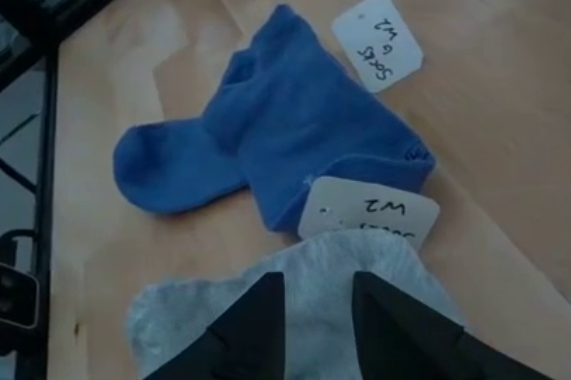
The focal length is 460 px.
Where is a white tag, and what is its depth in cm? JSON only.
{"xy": [347, 204], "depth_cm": 18.3}
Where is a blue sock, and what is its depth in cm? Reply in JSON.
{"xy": [291, 119], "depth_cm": 23.4}
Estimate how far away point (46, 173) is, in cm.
40.8
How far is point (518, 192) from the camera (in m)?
0.18
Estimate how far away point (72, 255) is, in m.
0.32
